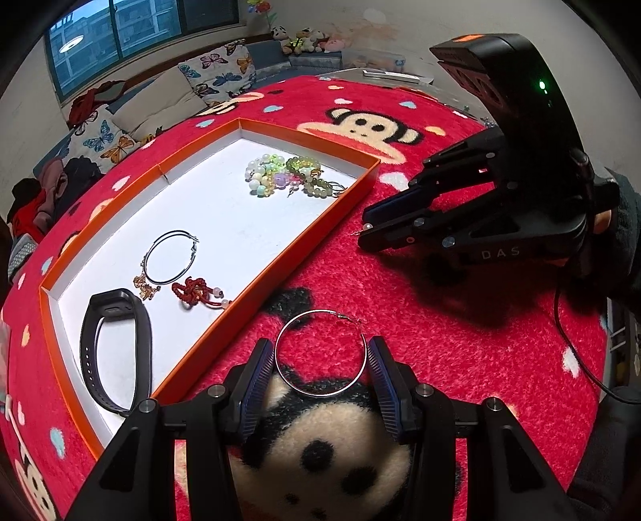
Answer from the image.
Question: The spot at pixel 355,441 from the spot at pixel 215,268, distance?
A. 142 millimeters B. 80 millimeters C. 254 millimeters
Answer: A. 142 millimeters

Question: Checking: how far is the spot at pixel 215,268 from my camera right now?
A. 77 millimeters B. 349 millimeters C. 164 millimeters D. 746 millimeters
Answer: C. 164 millimeters

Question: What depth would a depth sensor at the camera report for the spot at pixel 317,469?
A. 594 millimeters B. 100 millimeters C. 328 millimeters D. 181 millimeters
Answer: B. 100 millimeters

